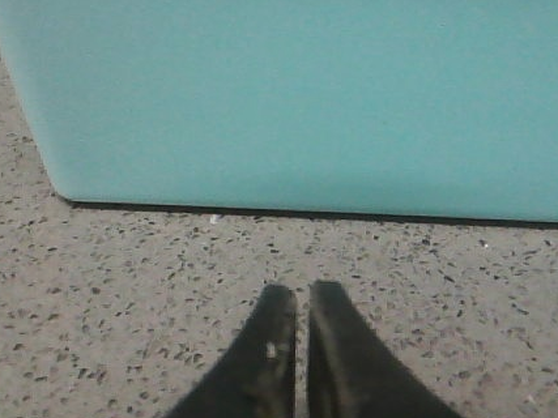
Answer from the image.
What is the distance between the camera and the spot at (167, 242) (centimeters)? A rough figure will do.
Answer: 21 centimeters
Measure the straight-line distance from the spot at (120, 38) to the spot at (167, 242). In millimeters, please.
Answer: 66 millimeters
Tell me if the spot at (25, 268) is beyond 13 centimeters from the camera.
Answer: yes
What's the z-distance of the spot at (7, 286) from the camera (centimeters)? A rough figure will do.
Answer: 19 centimeters
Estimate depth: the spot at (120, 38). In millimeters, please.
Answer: 177 millimeters
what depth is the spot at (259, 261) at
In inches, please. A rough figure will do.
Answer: 8 inches
